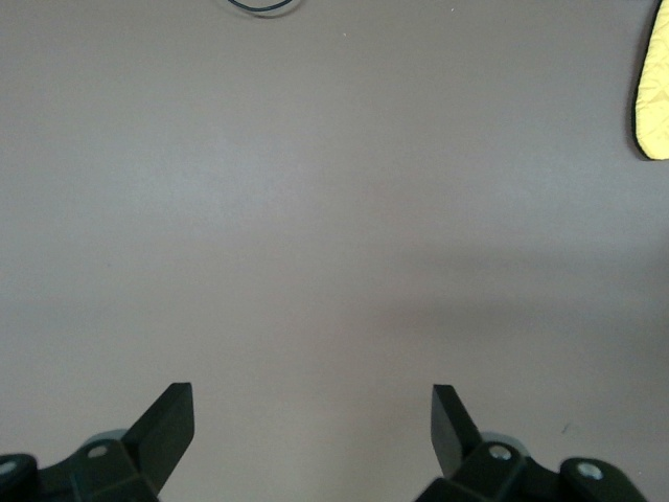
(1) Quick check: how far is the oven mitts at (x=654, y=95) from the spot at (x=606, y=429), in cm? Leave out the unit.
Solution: 49.9
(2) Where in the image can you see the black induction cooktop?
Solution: black induction cooktop not visible
